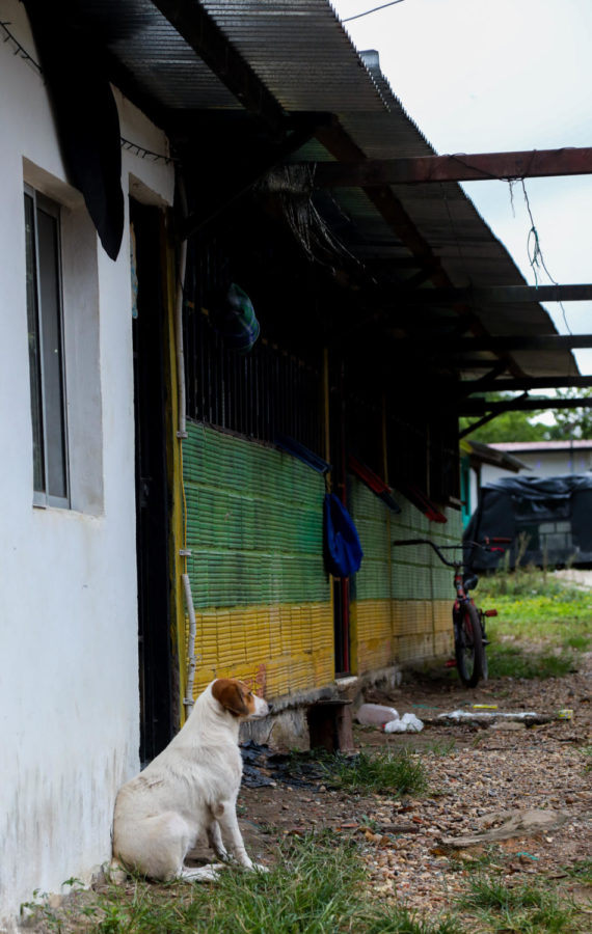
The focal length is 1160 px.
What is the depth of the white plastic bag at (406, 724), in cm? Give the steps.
Edge pixels: (383, 727), (423, 725)
Physical span ~ 33.1 cm
Span in the image = sqrt((423 - 383)**2 + (727 - 725)**2) = 40 px
Distance from the camera = focal length * physical span / span in the image = 1160 * 33.1 / 40 = 959.9 cm
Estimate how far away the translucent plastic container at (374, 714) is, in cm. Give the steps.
Edge pixels: (355, 714), (399, 717)
Physical span ~ 38.4 cm
Span in the image = sqrt((399 - 355)**2 + (717 - 714)**2) = 44 px
Distance from the camera = focal length * physical span / span in the image = 1160 * 38.4 / 44 = 1012.4 cm
